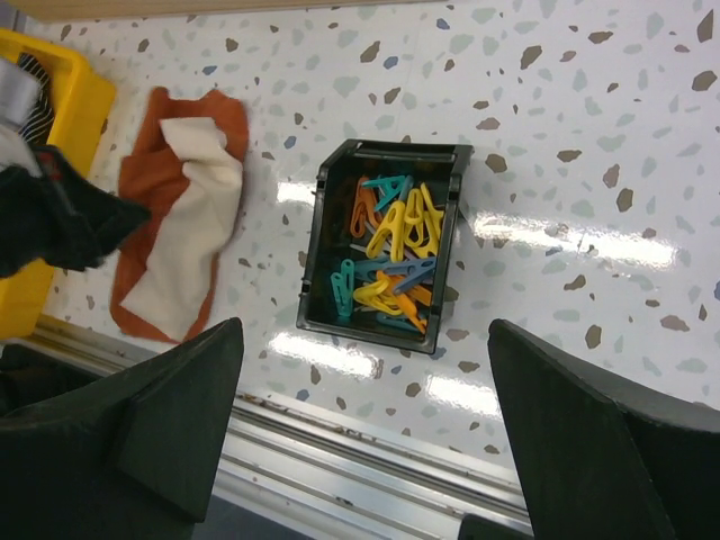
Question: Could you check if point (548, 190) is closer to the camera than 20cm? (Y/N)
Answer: N.

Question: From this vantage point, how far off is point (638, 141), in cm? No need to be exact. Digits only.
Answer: 37

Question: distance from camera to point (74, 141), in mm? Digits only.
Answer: 525

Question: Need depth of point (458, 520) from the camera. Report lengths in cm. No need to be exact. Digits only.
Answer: 40

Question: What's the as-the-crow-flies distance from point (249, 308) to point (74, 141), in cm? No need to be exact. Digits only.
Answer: 30

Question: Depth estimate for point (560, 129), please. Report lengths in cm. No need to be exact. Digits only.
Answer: 39

